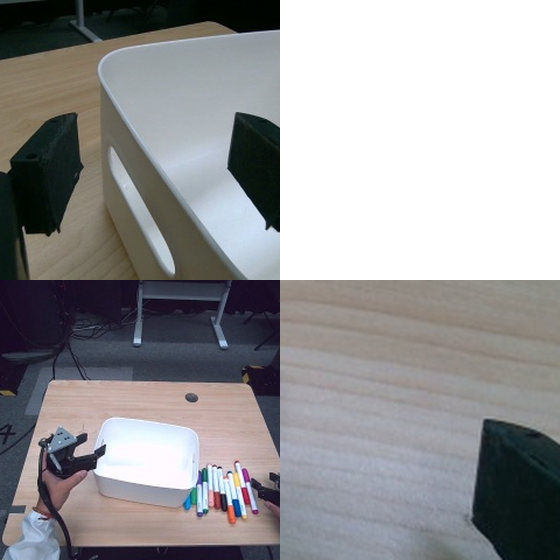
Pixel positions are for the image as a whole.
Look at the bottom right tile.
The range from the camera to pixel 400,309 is 165 mm.
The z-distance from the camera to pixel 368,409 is 138 mm.
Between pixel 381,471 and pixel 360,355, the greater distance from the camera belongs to pixel 360,355.
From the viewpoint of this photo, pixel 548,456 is 85 mm away.
